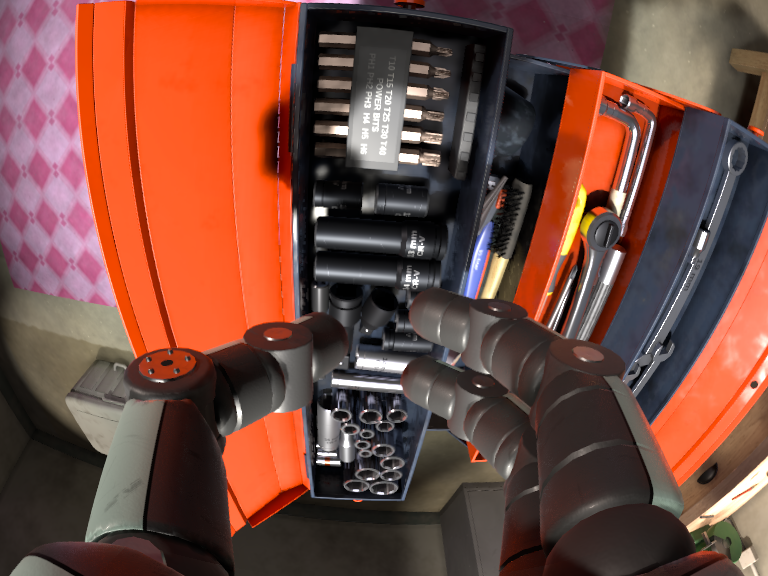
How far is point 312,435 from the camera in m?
0.328

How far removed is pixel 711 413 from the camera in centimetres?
27.5

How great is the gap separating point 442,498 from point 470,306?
2.440 metres

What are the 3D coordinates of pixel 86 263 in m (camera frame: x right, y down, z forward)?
(-1.176, -0.097, 1.149)

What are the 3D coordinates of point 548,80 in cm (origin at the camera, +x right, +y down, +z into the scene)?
(14.9, -18.8, 28.1)

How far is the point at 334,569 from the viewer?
1.780m

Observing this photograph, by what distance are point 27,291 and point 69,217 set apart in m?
0.598

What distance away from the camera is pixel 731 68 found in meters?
0.796

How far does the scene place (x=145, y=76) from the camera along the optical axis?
11.4 cm

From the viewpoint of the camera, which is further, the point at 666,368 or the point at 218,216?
the point at 666,368

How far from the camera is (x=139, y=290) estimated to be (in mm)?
150

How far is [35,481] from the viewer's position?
150.9 centimetres

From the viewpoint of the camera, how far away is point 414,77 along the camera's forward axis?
184mm

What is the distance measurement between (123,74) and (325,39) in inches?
3.83

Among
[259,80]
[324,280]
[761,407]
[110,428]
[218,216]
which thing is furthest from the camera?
[110,428]

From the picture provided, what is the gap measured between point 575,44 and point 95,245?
1.765m

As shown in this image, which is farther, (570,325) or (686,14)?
(686,14)

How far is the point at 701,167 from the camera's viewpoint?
180 mm

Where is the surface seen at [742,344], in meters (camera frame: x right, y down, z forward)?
(0.346, 0.055, 0.240)

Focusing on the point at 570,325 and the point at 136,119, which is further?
the point at 570,325

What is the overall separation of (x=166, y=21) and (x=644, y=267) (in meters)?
0.340

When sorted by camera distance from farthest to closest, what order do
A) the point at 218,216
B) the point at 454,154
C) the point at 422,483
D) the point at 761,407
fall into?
the point at 422,483 → the point at 761,407 → the point at 454,154 → the point at 218,216

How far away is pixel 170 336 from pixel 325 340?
10.2 cm
